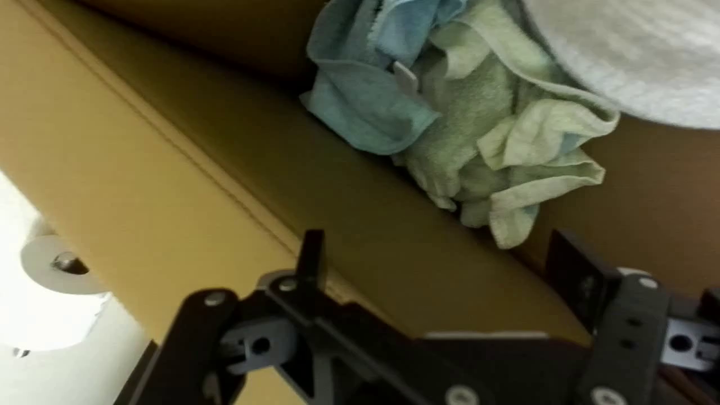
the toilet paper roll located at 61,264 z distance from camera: 20.9 in
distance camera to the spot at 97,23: 9.0 in
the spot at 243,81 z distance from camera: 12.4 in
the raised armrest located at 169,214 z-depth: 7.3 in
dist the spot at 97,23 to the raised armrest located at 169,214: 5.0 in
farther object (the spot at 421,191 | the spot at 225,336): the spot at 421,191
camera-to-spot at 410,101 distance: 12.2 in
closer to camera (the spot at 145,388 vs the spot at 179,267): the spot at 145,388
